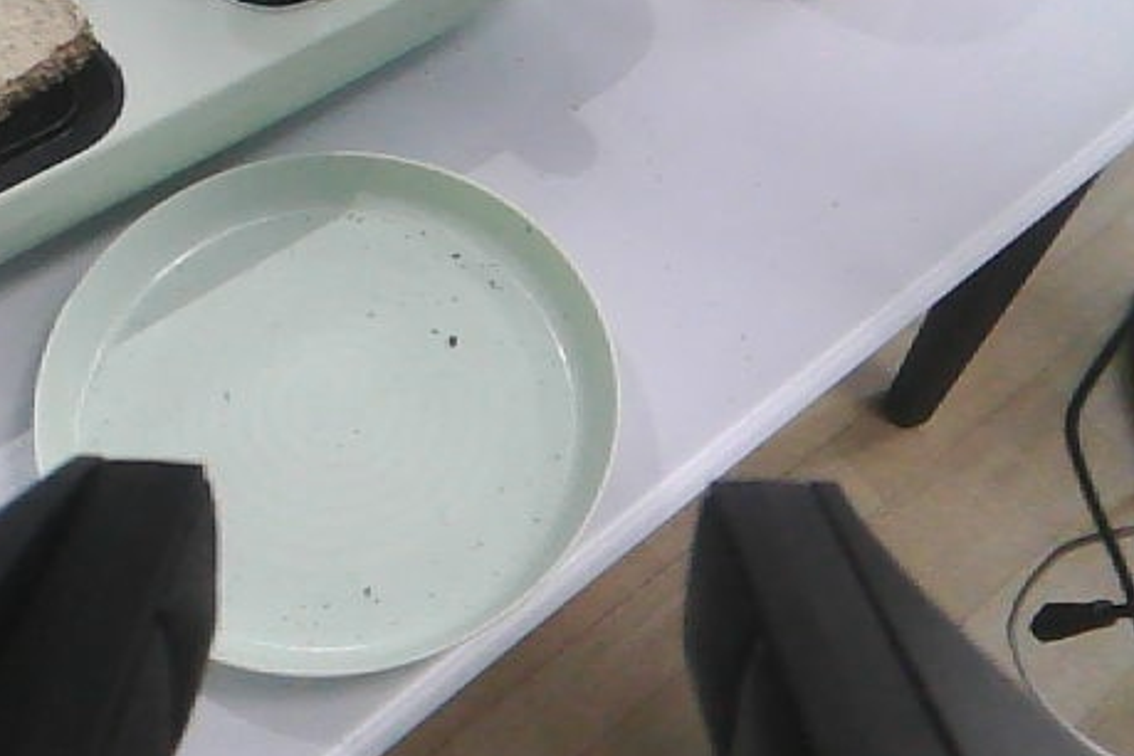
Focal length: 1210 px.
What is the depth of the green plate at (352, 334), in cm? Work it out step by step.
Real size ≈ 17.9 cm
Opposite edges: (161, 205), (517, 596)
Size in the image = √((517 − 161)² + (596 − 205)²) = 529 px
Depth = focal length × real size ÷ size in the image = 1210 × 17.9 ÷ 529 = 40.9 cm
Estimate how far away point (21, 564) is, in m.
0.092
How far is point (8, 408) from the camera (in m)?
0.402
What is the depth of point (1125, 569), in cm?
119.6
